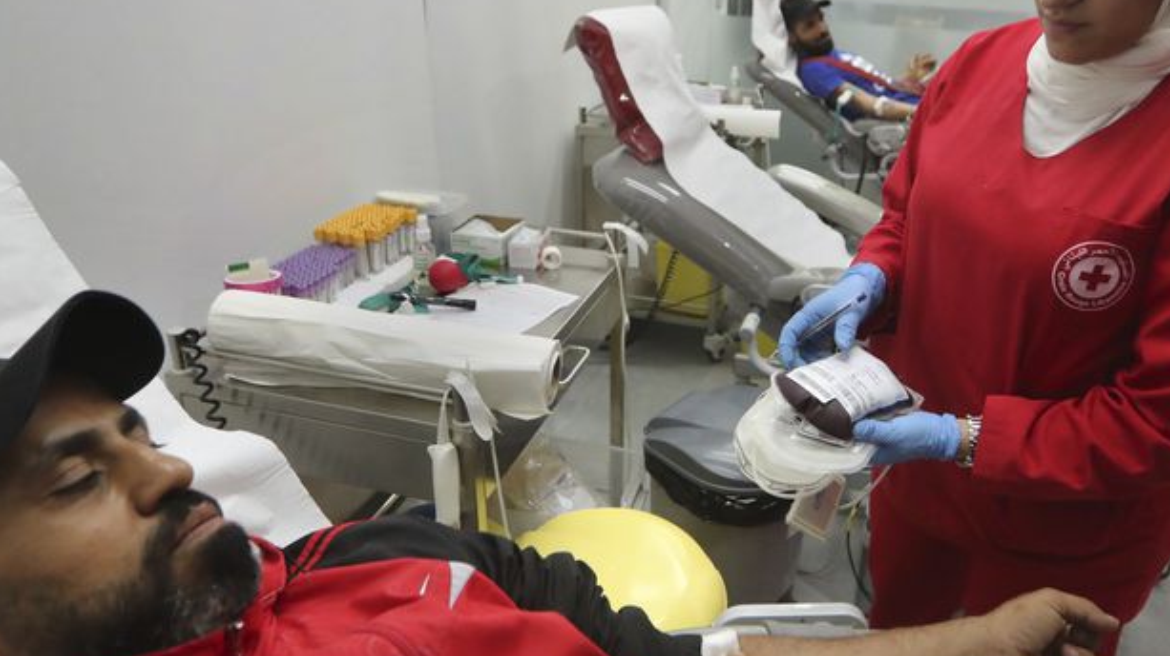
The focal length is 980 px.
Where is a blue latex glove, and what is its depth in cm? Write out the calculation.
Position in the image: (911, 437)
Opposite edges: (852, 437), (962, 435)
Size in the image = √((962 - 852)² + (437 - 435)²) = 110 px
Actual size ≈ 10.5 cm
Depth = focal length × actual size / size in the image = 980 × 10.5 / 110 = 93.5 cm
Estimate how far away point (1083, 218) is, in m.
0.886
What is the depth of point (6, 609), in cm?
69.2
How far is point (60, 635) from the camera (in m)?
0.706
